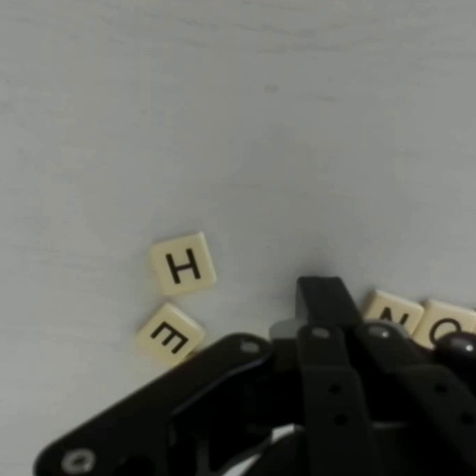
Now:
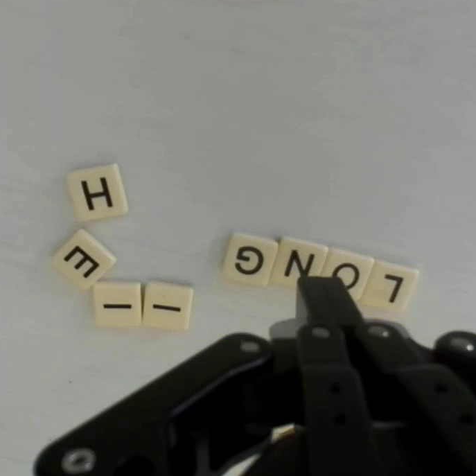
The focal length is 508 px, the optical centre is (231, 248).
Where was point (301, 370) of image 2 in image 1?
on the gripper
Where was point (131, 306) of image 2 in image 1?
hidden
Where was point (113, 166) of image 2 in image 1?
[200, 236]
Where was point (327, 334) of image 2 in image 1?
on the gripper
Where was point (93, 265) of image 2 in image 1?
[181, 340]
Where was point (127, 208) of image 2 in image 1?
[215, 278]
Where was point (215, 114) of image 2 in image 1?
[309, 170]
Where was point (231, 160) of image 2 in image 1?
[328, 217]
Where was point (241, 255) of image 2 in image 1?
hidden
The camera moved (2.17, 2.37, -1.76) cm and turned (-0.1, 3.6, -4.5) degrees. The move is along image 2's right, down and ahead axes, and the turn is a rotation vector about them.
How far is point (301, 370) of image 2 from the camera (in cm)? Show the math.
In image 1: it moves with the camera, so can't triangulate
Depth by eye ≈ 10.5 cm
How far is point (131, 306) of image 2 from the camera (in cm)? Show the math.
In image 1: hidden, so can't triangulate
Depth by eye ≈ 20.2 cm
